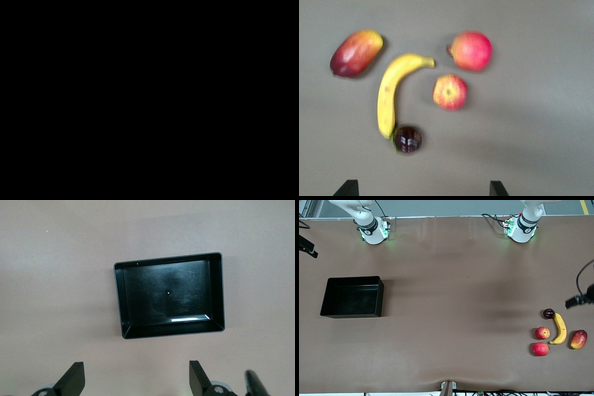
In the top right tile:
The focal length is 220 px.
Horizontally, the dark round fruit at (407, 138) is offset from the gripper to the left.
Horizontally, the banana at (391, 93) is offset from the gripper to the left.
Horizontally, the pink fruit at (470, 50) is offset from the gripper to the right.
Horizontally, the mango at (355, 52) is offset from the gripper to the left.
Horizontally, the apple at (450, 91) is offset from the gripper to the right.
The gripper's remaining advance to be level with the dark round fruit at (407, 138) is 0.280 meters.
